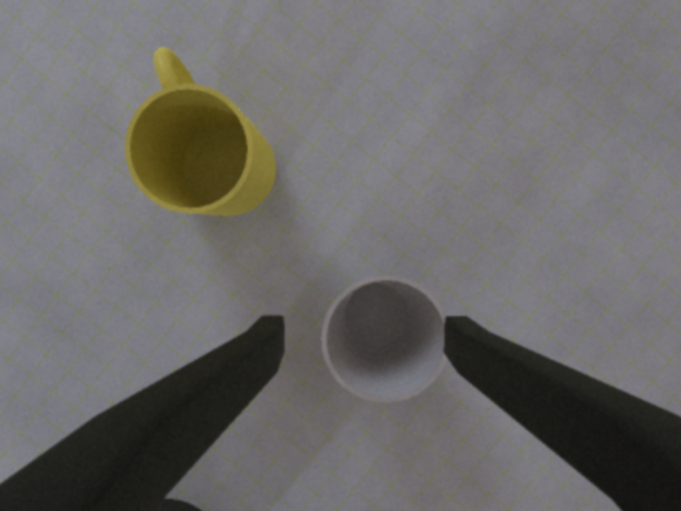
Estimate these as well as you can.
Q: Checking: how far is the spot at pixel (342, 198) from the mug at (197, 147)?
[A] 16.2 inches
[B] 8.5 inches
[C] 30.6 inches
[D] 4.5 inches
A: [D] 4.5 inches
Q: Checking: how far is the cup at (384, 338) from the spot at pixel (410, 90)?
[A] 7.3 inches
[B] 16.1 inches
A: [A] 7.3 inches
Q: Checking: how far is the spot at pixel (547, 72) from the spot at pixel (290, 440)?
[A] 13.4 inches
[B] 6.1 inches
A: [A] 13.4 inches
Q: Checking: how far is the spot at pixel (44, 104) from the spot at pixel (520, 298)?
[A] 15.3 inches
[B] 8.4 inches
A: [A] 15.3 inches
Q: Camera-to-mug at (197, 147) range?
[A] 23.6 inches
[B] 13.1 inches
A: [B] 13.1 inches
